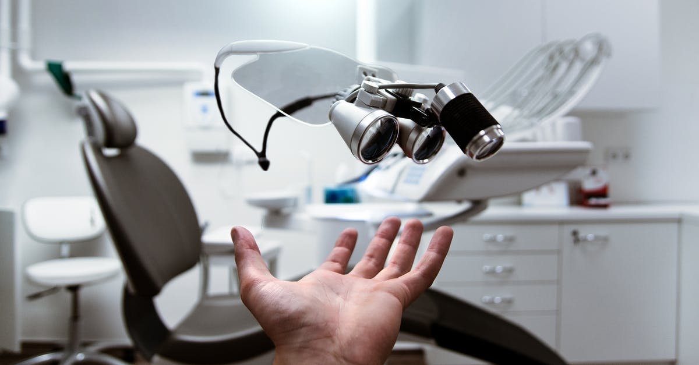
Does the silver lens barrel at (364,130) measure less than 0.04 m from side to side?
Yes.
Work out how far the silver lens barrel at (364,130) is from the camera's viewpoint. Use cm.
28.4
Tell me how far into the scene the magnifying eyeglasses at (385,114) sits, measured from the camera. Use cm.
28.8
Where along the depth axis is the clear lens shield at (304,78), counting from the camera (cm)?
37.0
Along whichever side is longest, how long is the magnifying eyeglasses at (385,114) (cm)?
17.4
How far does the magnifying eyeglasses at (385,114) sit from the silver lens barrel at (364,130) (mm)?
15
